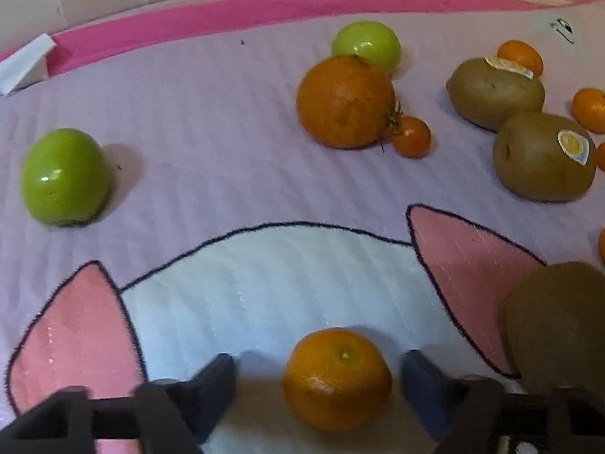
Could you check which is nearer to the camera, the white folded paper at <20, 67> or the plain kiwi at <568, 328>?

the plain kiwi

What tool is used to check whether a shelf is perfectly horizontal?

A spirit level

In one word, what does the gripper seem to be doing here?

Grasping

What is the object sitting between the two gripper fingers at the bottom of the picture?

It is a small orange citrus fruit, like a mandarin.

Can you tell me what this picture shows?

Various fruits, including green and orange ones and brown kiwis, are spread over a lilac quilted cloth with a cartoon design, with dark gripper fingers at the bottom edge.

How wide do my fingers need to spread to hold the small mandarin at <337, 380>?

about 3.9 cm

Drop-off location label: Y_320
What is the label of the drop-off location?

The drop-off location is labelled Y_320.

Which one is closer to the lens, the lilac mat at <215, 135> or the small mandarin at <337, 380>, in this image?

the small mandarin

